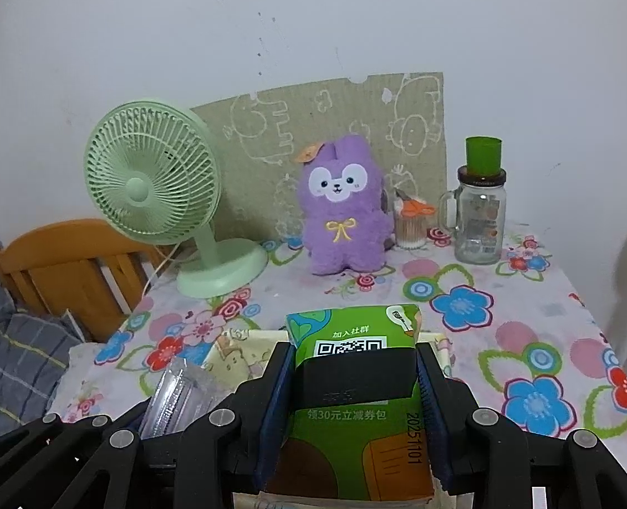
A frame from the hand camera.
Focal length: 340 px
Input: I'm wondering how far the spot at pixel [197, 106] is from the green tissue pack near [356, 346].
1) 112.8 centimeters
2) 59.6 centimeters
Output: 2) 59.6 centimeters
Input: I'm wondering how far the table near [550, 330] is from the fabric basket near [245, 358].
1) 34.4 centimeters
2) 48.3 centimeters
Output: 1) 34.4 centimeters
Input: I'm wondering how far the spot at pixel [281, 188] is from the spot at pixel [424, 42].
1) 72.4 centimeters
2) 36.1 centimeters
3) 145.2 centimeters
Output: 2) 36.1 centimeters
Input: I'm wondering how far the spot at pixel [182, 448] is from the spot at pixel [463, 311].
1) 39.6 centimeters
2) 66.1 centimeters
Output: 1) 39.6 centimeters
